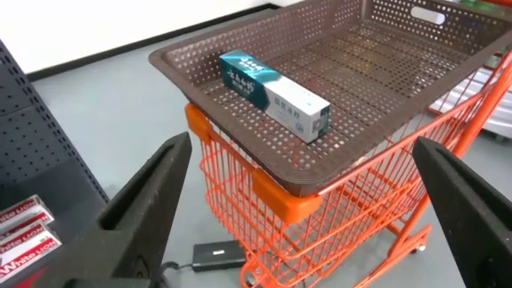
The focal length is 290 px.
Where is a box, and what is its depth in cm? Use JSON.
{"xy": [291, 104], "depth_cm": 40.4}
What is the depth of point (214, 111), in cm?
35.4
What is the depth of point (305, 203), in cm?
31.1
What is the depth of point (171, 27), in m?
2.52
